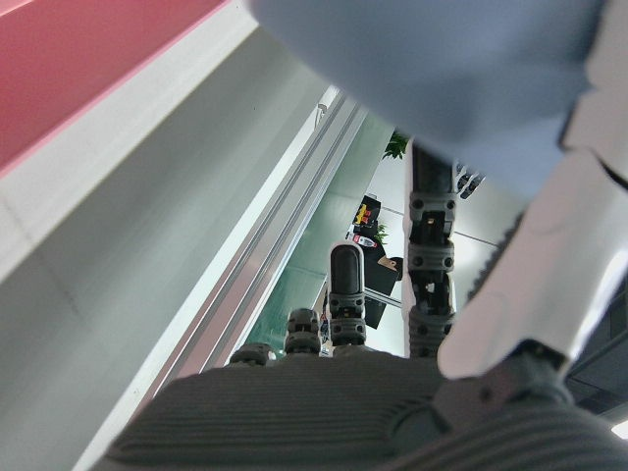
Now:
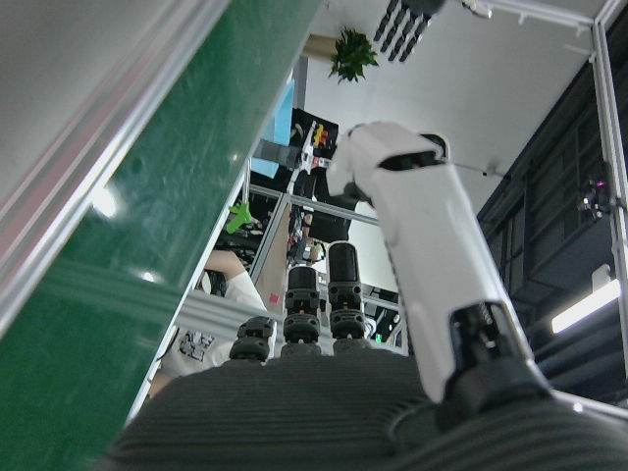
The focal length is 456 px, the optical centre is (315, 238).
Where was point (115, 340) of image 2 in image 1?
out of view
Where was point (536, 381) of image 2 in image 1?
on the gripper
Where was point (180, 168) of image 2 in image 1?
hidden
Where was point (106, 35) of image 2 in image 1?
[190, 196]
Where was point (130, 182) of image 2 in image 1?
hidden
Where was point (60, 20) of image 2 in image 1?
[152, 195]
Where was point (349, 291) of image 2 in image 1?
moved
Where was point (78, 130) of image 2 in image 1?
hidden
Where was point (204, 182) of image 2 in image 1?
hidden
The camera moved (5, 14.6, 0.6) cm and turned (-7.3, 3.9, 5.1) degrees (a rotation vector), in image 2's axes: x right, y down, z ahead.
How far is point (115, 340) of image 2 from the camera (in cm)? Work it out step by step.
Same point in image 1: out of view, so can't triangulate
Depth by eye ≈ 38.4 cm
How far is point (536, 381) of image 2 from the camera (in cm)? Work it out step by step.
Same point in image 1: it moves with the camera, so can't triangulate
Depth by eye ≈ 6.7 cm
